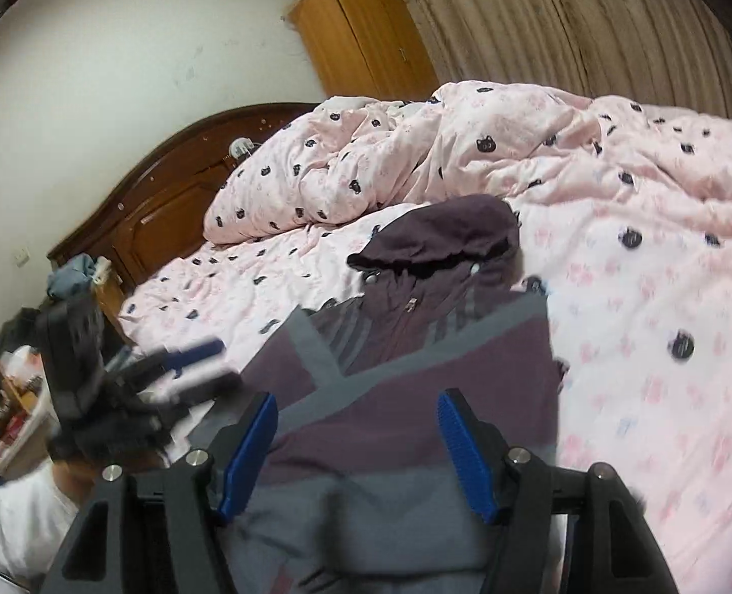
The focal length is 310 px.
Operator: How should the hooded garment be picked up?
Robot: Pinch the fabric edge gently, avoiding the zip.
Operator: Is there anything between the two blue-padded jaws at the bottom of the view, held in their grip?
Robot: No, the jaws are open and don't appear to be gripping anything.
Operator: Depth estimate for the point at <234, 60>, please. (in mm)
Robot: 1273 mm.
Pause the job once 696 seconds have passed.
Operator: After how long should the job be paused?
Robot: The job should be paused after 696 seconds.
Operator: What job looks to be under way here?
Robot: It looks like a piece of clothing laid out on a bed is being folded or arranged.
Operator: Please report the distance between the lens and the point at <109, 281>. (in mm)
Robot: 921 mm.
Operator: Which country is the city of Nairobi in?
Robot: Nairobi is in Kenya.
Operator: Estimate how far from the lens the point at <384, 334> is. (in mm)
Robot: 301 mm.
Operator: Which is nearer to the camera, would you say: the point at <406, 339> or the wooden headboard at pixel <164, 202>?
Robot: The point at <406, 339>.
